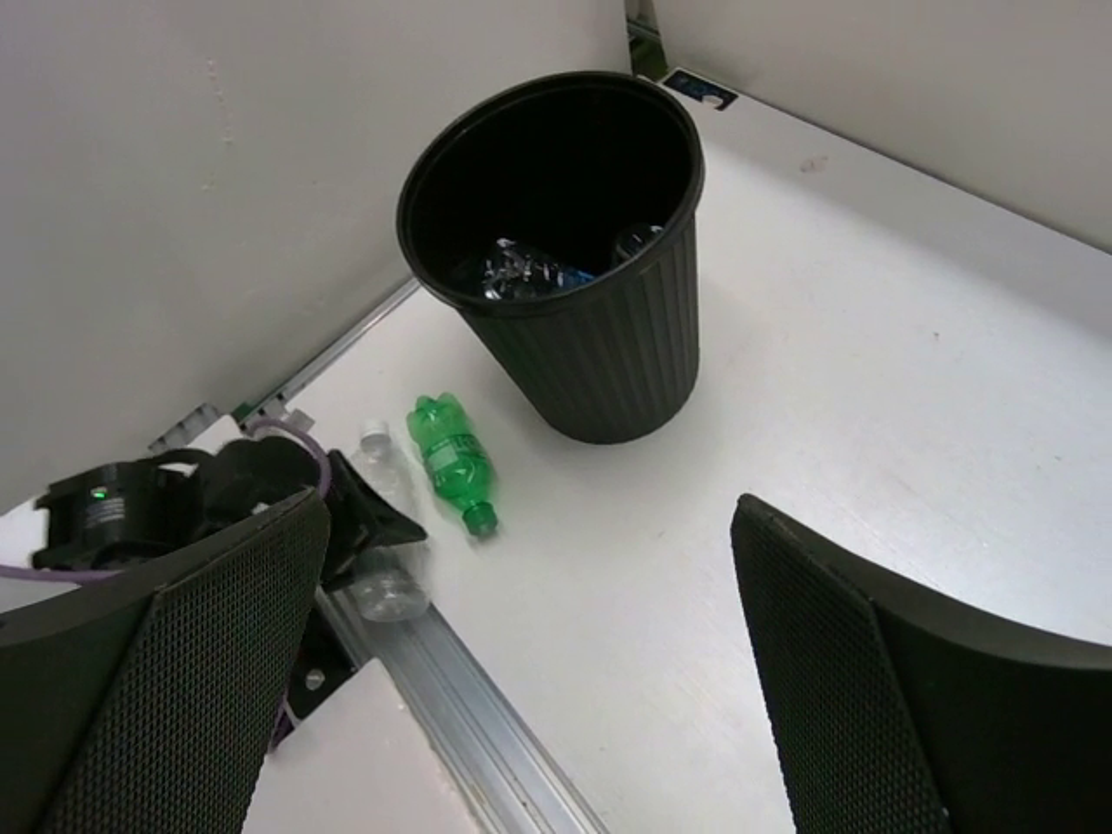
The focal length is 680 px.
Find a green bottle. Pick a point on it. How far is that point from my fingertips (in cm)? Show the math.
Where the fingertips would meet: at (527, 503), depth ≈ 14.9 cm
Green bottle: at (457, 464), depth ≈ 66.5 cm
Forward = object depth - fingertip depth = 66.5 - 14.9 = 51.6 cm
Right of the fingertips ≈ -9.0 cm
Down from the fingertips ≈ 2.0 cm
Straight-line distance = √(forward² + right² + down²) = √(51.6² + (-9.0)² + 2.0²) = 52.4 cm
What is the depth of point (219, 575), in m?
0.101
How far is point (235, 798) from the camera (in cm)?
10.8
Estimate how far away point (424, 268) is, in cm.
51.7
